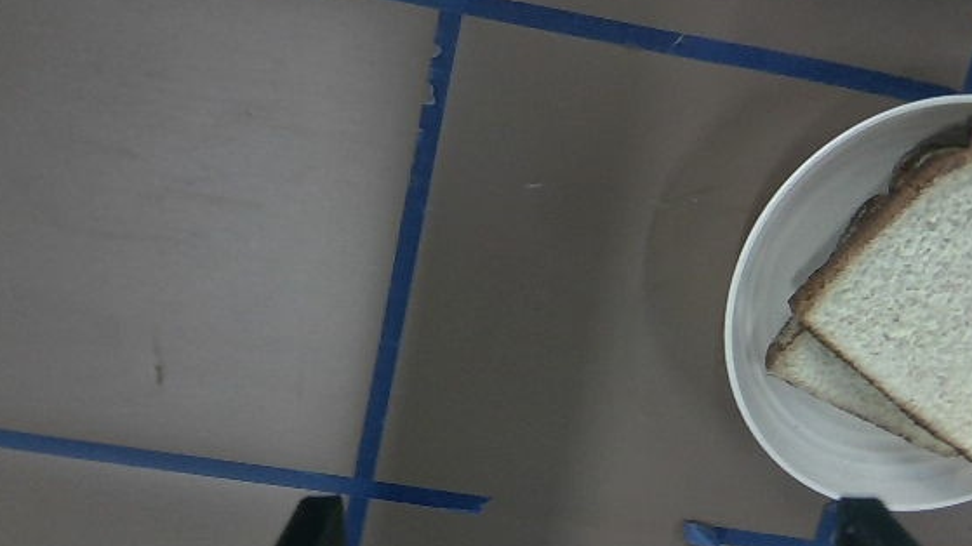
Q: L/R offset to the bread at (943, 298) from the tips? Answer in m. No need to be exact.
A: Right: 0.17 metres.
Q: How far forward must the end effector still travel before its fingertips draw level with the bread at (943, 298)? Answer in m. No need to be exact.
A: 0.19 metres.
